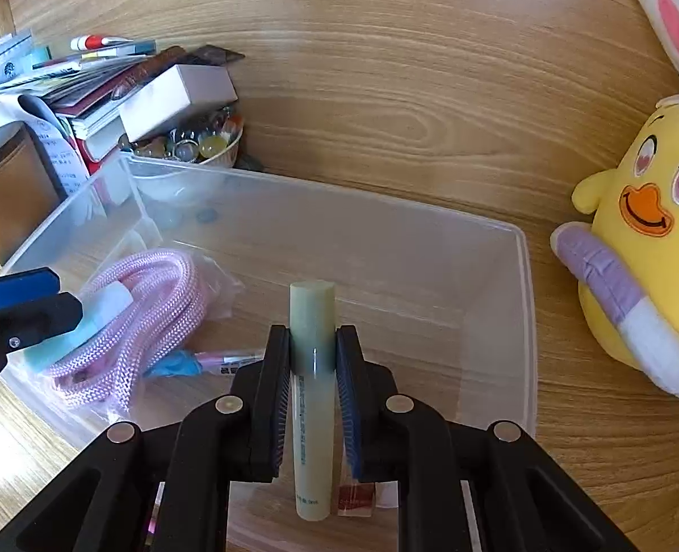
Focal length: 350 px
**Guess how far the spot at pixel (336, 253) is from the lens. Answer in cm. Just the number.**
20.7

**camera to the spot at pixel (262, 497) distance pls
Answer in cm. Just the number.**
14.3

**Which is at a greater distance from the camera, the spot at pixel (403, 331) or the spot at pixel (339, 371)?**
spot at pixel (403, 331)

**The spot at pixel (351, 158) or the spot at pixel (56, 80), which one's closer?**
spot at pixel (56, 80)

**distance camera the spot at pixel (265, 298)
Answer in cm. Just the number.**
21.9

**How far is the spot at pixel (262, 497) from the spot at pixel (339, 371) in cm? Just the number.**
9.4

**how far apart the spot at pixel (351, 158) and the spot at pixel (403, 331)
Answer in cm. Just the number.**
15.8

